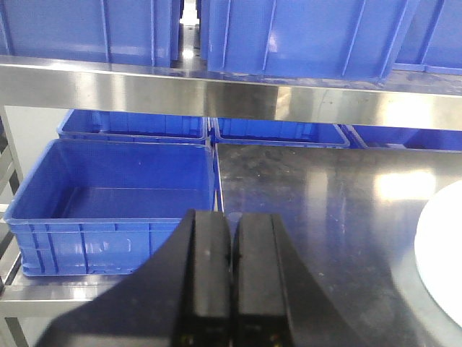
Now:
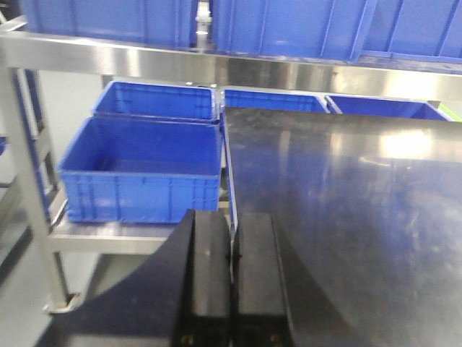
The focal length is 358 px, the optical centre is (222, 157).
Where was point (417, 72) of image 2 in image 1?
out of view
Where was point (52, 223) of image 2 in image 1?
[4, 280]
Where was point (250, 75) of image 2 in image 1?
[251, 105]
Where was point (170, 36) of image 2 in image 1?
[143, 52]
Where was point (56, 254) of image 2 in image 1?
[10, 319]
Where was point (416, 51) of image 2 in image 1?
[455, 63]
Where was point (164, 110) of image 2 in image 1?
[145, 124]
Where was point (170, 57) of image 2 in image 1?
[143, 82]
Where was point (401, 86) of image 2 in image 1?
[449, 115]
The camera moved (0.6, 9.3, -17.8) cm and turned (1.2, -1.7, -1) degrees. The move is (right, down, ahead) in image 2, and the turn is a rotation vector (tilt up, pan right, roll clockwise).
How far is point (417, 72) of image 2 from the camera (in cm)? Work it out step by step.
Match in image 1: out of view, so can't triangulate
Depth by eye ~ 69.2 cm
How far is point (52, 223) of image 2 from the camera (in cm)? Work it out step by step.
Match in image 1: (4, 280)
Lens distortion: small
Without the rotation = (4, 280) rotated by (-1.2, 1.7, 1) degrees = (15, 283)
Parallax in y = 283 - 223 = 60 px
Pixels from centre = 283 - 157 = 126 px
Depth = (focal length * move down - pixels from centre * move ahead) / parallax = (358 * 9.3 - 126 * (-17.8)) / 60 = (3329.4 - (-2242.8)) / 60 = 5572.2 / 60 = 92.9 cm
